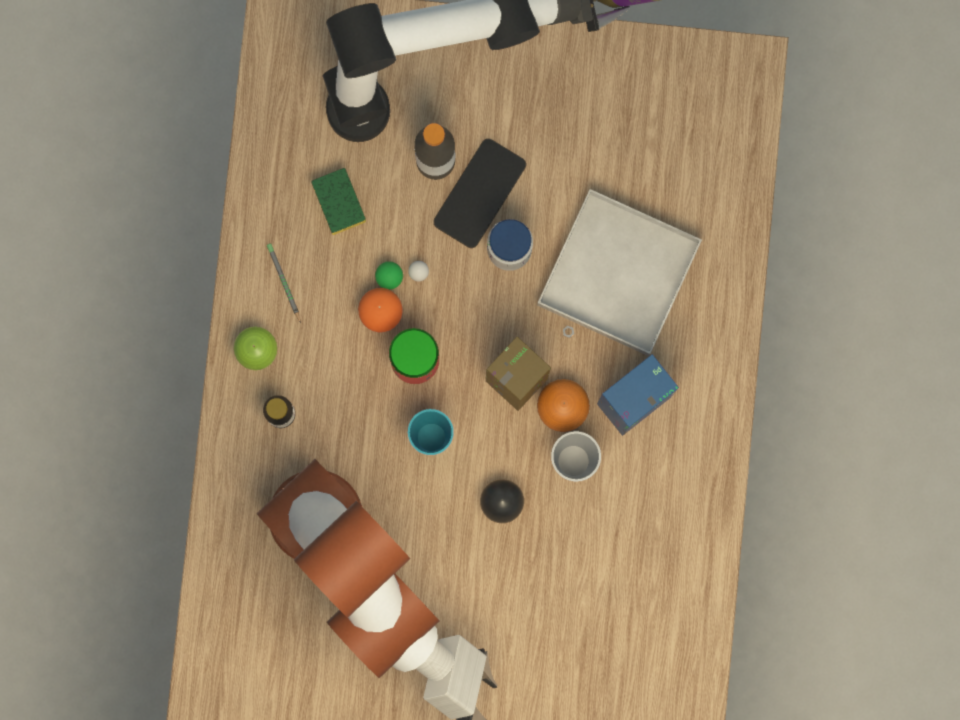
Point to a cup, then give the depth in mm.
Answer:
[576,456], 4350 mm

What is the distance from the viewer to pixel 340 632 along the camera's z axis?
398.5 centimetres

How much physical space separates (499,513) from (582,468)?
154 millimetres

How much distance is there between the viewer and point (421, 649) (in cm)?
402.9

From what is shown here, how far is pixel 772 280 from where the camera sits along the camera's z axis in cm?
511.8

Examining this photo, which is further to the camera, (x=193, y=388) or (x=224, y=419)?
(x=193, y=388)

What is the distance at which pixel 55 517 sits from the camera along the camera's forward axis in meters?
5.071

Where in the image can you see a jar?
(509, 244)

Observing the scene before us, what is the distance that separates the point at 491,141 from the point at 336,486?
614 millimetres

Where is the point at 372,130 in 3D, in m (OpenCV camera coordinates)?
(-0.162, -0.346, 4.366)

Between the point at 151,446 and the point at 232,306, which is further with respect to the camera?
the point at 151,446

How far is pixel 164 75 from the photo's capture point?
5.149 m

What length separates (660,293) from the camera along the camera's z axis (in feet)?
14.356

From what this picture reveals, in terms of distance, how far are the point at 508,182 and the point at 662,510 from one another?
0.548 metres

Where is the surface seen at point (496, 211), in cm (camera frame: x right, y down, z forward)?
(2.5, -22.5, 438.2)

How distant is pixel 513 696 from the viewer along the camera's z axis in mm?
4319

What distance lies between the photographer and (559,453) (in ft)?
14.234

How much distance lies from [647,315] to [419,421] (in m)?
0.386
